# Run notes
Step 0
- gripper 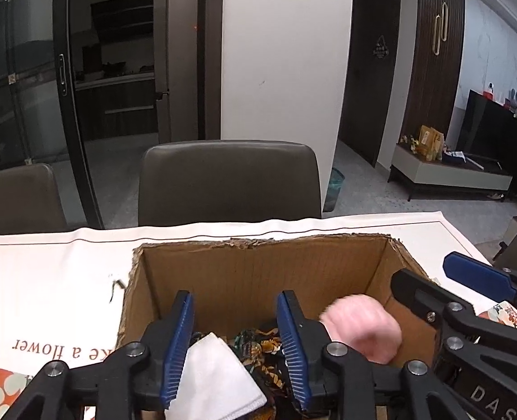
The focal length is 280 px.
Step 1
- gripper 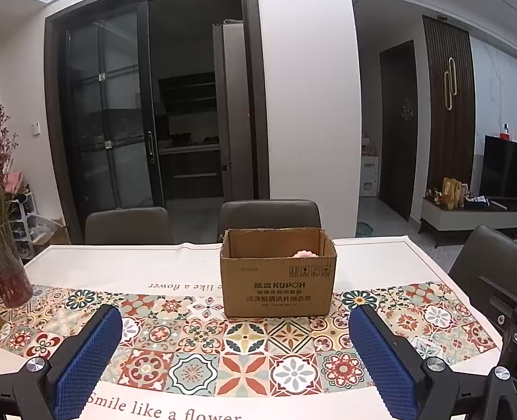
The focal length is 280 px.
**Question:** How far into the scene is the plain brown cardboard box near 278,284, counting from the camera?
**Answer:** 0.528 m from the camera.

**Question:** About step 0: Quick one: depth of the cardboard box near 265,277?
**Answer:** I'd say 0.236 m.

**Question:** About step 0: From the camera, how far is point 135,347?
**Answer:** Point 135,347 sits about 0.075 m away.

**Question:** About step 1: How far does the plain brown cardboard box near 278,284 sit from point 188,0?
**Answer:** Roughly 2.676 m.

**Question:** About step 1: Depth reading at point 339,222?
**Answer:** The camera is 1.766 m from point 339,222.

